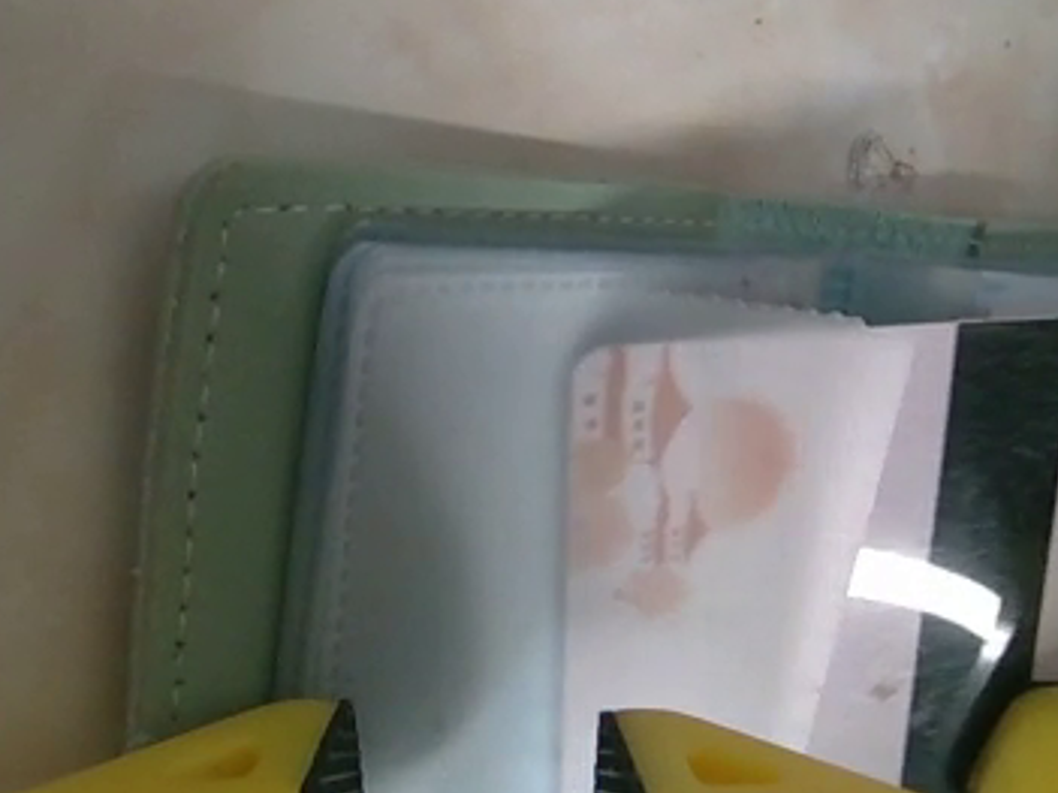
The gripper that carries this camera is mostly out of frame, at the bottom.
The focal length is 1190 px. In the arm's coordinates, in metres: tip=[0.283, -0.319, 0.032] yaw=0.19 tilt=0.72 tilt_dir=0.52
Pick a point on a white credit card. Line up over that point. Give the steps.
White credit card: at (791, 505)
Spot straight below the gripper: (418, 719)
Gap right in the image ~ 0.039 m
Gap up in the image ~ 0.012 m
Image right, in the arm's axes = (cos(yaw), sin(yaw)) = (cos(0.19), sin(0.19)) = (0.982, 0.189)
Image up, in the arm's axes = (-sin(yaw), cos(yaw)) = (-0.189, 0.982)
Move = gap right * image right + gap up * image up = 0.039 * (0.982, 0.189) + 0.012 * (-0.189, 0.982) = (0.036, 0.019) m
New position = tip + move = (0.283, -0.319) + (0.036, 0.019) = (0.319, -0.300) m
Length of the move = sqrt(0.036**2 + 0.019**2) = 0.041 m
Lined up before the move (within 0.02 m)? 0.041 >= 0.02, so no
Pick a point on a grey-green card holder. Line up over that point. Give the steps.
Grey-green card holder: at (233, 456)
Spot straight below the gripper: (418, 719)
Gap right in the image ~ -0.013 m
Gap up in the image ~ 0.024 m
Image right, in the arm's axes = (cos(yaw), sin(yaw)) = (cos(0.19), sin(0.19)) = (0.982, 0.189)
Image up, in the arm's axes = (-sin(yaw), cos(yaw)) = (-0.189, 0.982)
Move = gap right * image right + gap up * image up = -0.013 * (0.982, 0.189) + 0.024 * (-0.189, 0.982) = (-0.017, 0.021) m
New position = tip + move = (0.283, -0.319) + (-0.017, 0.021) = (0.266, -0.298) m
Length of the move = sqrt((-0.017)**2 + 0.021**2) = 0.027 m
Lined up before the move (within 0.02 m)? 0.027 >= 0.02, so no
